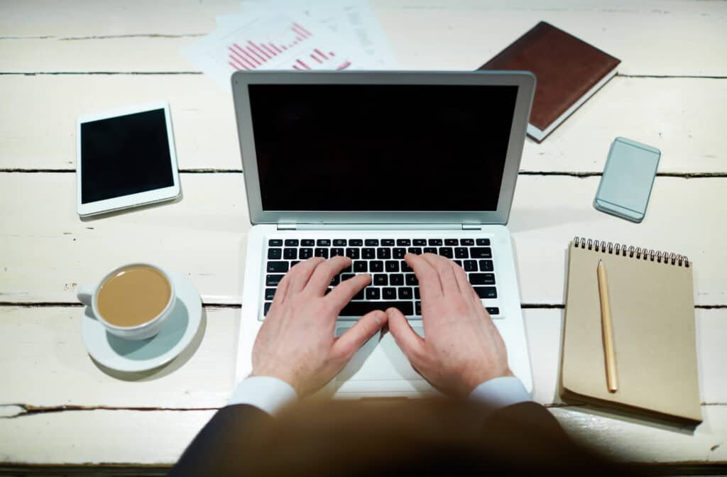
The picture puts the spot at pixel (139, 125) at a depth of 1.03 metres.
The z-distance from the camera to the gold pen is 0.87 metres.
The camera sees the laptop at a depth of 0.92 metres.
The camera sees the white saucer at a depth of 0.86 metres.
The offset in depth of the white tablet @ (125, 159) relative to the spot at pixel (478, 402) is 0.17 metres.
The laptop keyboard appears at a camera distance of 0.91 metres.
